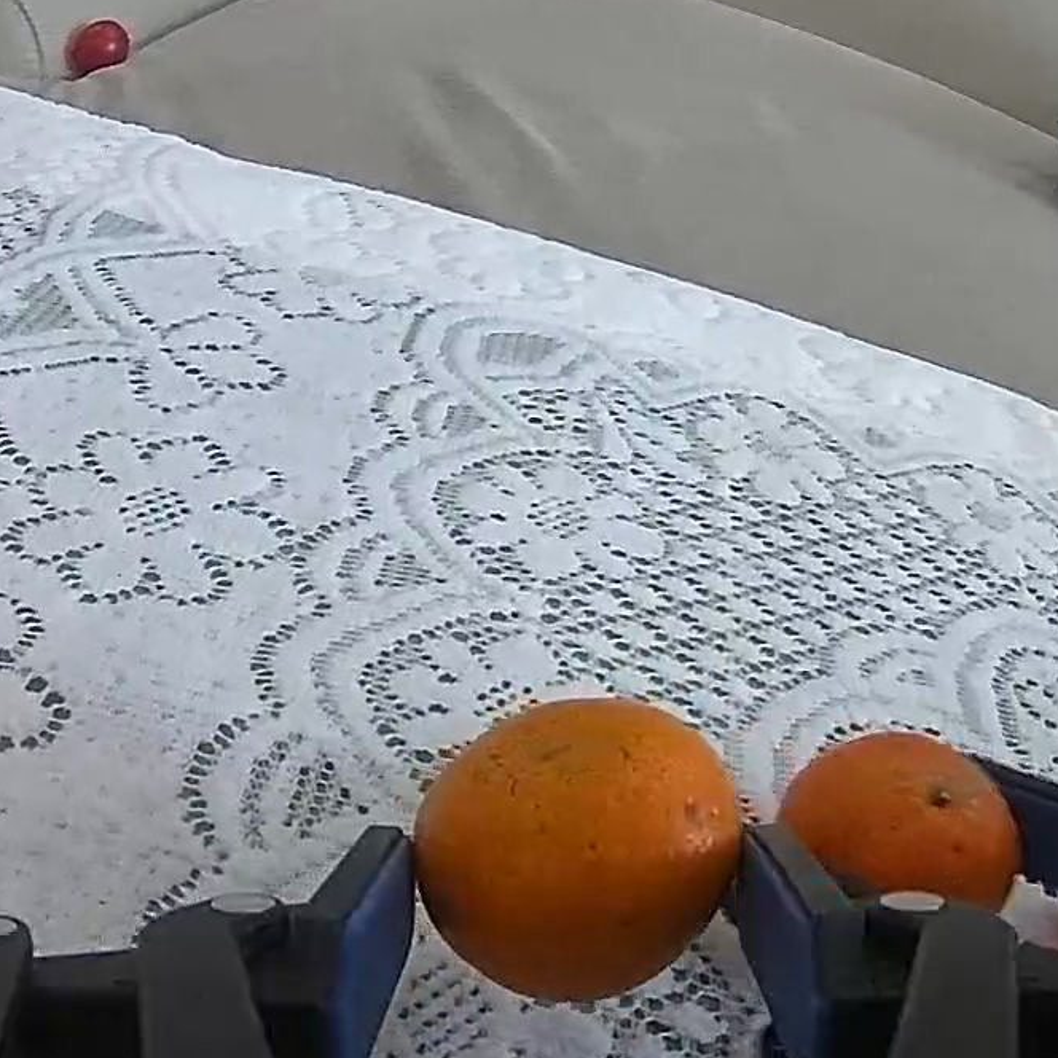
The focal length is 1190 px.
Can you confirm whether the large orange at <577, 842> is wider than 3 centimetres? yes
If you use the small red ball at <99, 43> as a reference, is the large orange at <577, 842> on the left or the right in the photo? right
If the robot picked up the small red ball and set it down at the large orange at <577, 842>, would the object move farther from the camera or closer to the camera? closer
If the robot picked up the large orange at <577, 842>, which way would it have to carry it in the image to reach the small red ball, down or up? up
